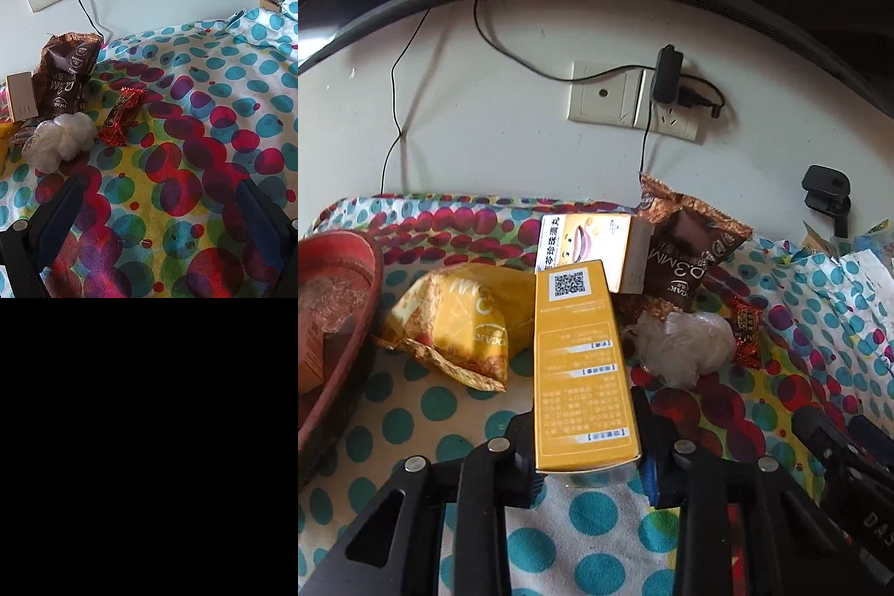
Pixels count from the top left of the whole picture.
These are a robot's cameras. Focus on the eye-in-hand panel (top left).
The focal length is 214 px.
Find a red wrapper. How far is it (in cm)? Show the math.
Pixel: (122, 116)
Edges: (110, 111), (134, 120)
Size in pixels = sqrt((134 - 110)^2 + (120 - 111)^2) = 26 px
Actual size: about 2.4 cm
Depth = focal length * actual size / size in pixels = 214 * 2.4 / 26 = 19.8 cm
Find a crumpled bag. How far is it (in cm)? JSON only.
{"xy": [63, 144], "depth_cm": 17.1}
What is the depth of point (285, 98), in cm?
17.5
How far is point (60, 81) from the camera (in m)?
0.224
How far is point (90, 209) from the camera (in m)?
0.146
